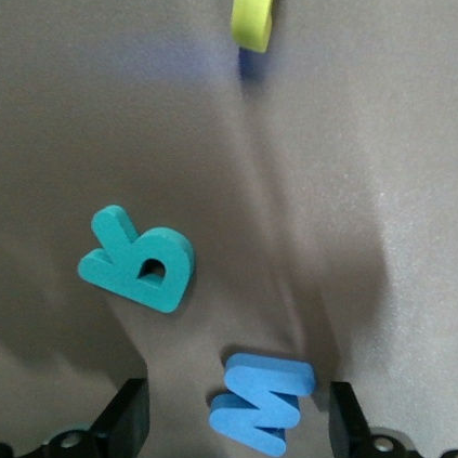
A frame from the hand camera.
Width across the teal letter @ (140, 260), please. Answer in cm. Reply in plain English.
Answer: In reality, the teal letter @ (140, 260) is 3.0 cm wide.
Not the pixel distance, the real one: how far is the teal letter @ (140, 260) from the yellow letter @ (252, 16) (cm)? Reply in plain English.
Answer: The estimated distance from the yellow letter @ (252, 16) to the teal letter @ (140, 260) is 7.6 cm.
